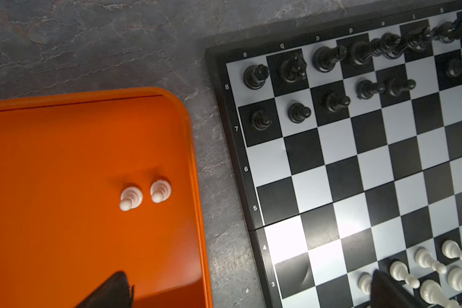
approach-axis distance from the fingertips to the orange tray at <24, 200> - 9 cm
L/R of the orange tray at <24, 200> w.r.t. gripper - left
